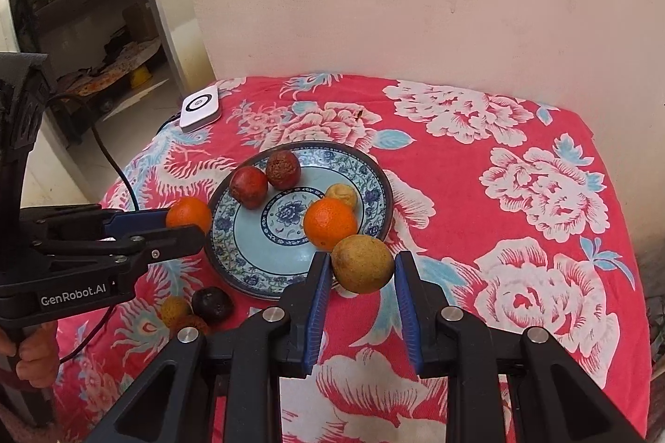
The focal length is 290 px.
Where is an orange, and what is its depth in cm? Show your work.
Pixel: (329, 219)
Endpoints: (307, 236), (349, 207)
Apparent span = √((349 - 307)² + (236 - 207)²) = 51 px
Physical span ≈ 3.2 cm
Distance from the camera = focal length × physical span / apparent span = 290 × 3.2 / 51 = 18.2 cm
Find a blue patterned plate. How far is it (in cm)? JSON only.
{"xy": [261, 250], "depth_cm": 19.4}
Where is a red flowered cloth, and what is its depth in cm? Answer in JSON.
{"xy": [507, 208], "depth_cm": 20.7}
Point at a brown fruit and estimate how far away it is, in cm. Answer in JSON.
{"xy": [248, 183], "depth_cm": 20.5}
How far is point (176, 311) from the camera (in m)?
0.145
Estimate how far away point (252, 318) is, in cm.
7.3
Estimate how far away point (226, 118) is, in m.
0.328
